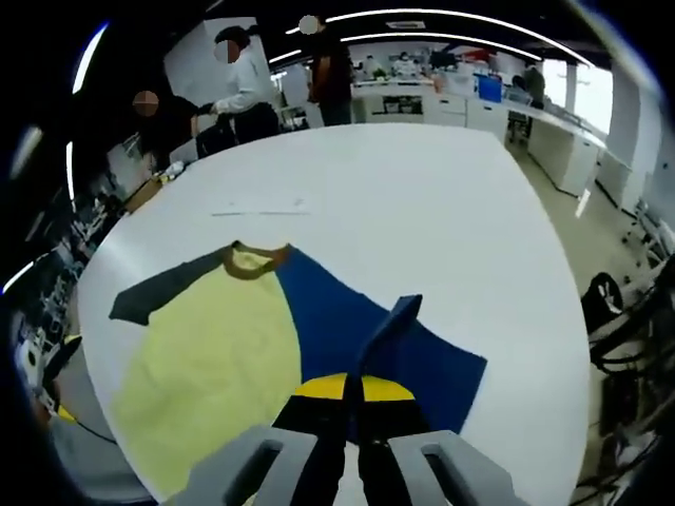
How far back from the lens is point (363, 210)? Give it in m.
0.360 meters
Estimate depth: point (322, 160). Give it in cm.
52.8 centimeters
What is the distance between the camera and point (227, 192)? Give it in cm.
54.0 centimeters
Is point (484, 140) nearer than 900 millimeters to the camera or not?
yes
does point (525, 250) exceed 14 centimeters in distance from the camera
yes
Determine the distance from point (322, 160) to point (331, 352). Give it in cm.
48.5 centimeters
